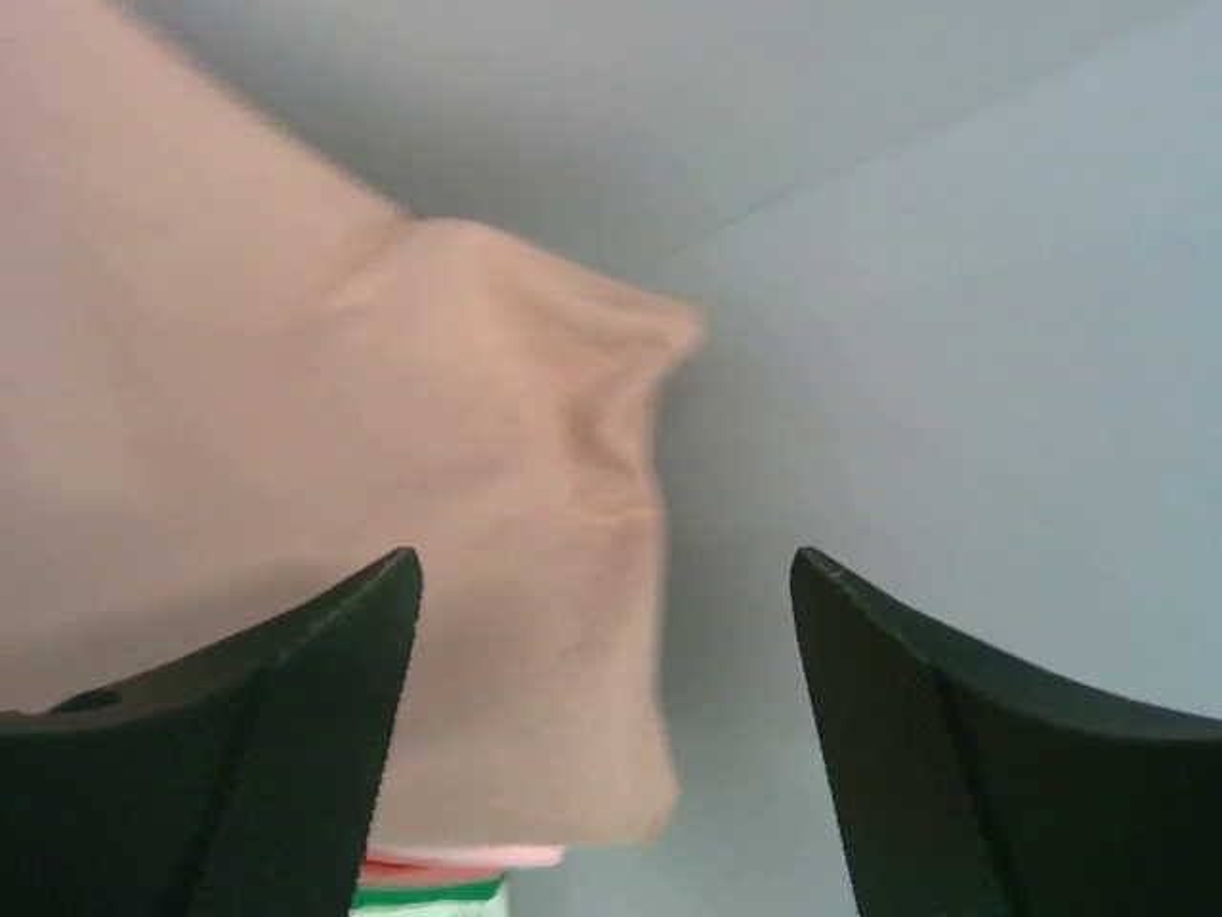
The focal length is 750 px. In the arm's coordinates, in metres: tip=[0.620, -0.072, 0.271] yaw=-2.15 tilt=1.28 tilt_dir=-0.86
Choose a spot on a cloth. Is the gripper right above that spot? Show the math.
Cloth: at (273, 381)
Going straight down, the gripper lands at: (392, 603)
Error right in the picture ≈ -0.039 m
Error up in the picture ≈ 0.058 m
Picture right, in the arm's axes = (cos(yaw), sin(yaw)) = (cos(-2.15), sin(-2.15)) = (-0.547, -0.837)
Picture up, in the arm's axes = (-sin(yaw), cos(yaw)) = (0.837, -0.547)
Move = error right × picture right + error up × picture up = -0.039 × (-0.547, -0.837) + 0.058 × (0.837, -0.547) = (0.070, 0.001) m
Goal = tip + move = (0.620, -0.072) + (0.070, 0.001) = (0.690, -0.071) m
Distance to move = √(0.070² + 0.001²) = 0.070 m
Lined up (within 0.02 m)? 0.070 ≥ 0.02, so no
